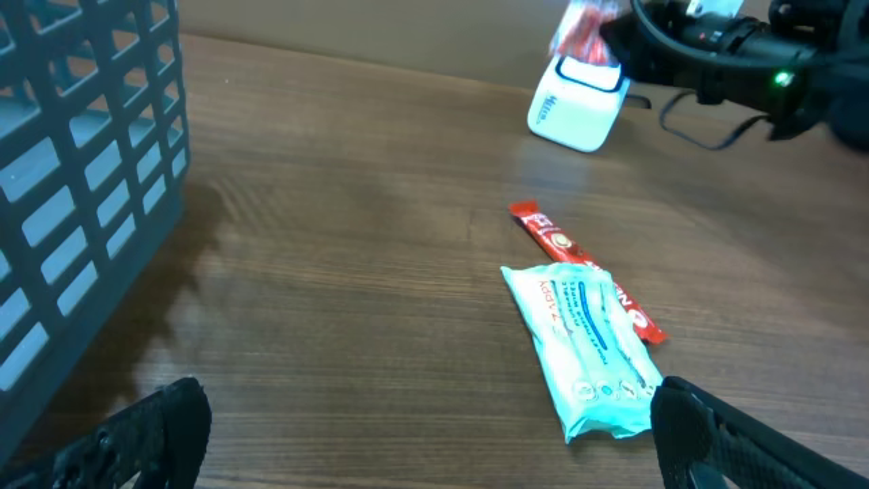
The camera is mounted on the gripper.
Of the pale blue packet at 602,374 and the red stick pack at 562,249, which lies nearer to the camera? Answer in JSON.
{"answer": "pale blue packet"}
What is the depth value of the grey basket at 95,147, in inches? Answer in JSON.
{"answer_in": 7.5}
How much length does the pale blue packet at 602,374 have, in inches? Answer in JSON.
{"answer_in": 4.5}
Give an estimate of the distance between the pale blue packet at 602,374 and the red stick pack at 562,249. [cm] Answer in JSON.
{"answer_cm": 11.9}
